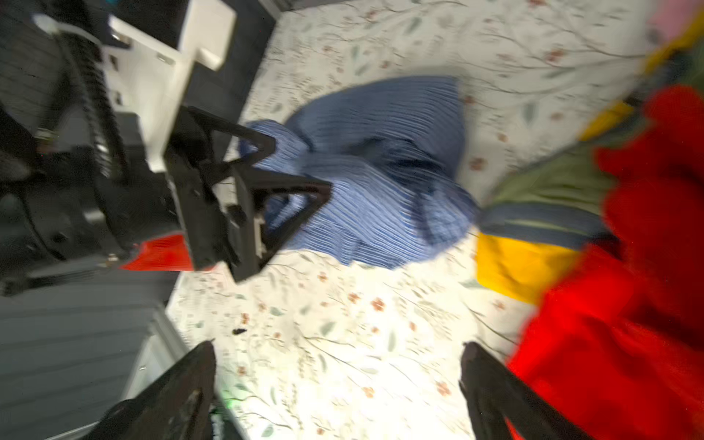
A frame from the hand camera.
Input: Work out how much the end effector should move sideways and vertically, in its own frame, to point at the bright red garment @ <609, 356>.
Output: 0.171 metres to the right, then 0.057 metres down
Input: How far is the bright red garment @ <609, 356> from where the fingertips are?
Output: approx 0.184 metres
